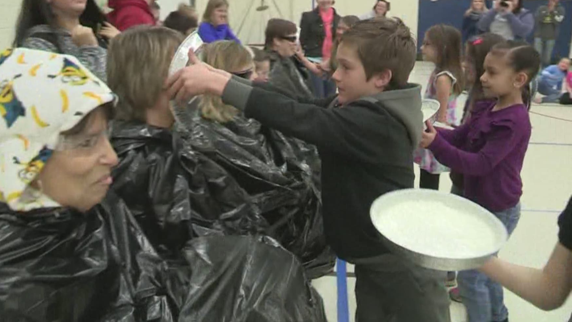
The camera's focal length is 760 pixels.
how far is it the dark gray hoodie at (347,152) to the aluminum pie tin at (437,229) The actual distance between the dark gray hoodie at (347,152) and the aluminum pie tin at (437,229) is close to 0.8 ft.
The aluminum pie tin at (437,229) length? Lengthwise, the aluminum pie tin at (437,229) comes in at around 0.8 ft.
What's the z-distance of the dark gray hoodie at (347,152) from the camera? Along the camera's viewing axis, the dark gray hoodie at (347,152) is 5.0 ft out.
Where along the depth axis is the minion print bandana at (22,119), counting from the camera? By my estimate, the minion print bandana at (22,119) is 3.9 ft from the camera.
Find the distance between the aluminum pie tin at (437,229) and the camera. The z-distance from the camera to the aluminum pie tin at (437,229) is 4.5 ft.
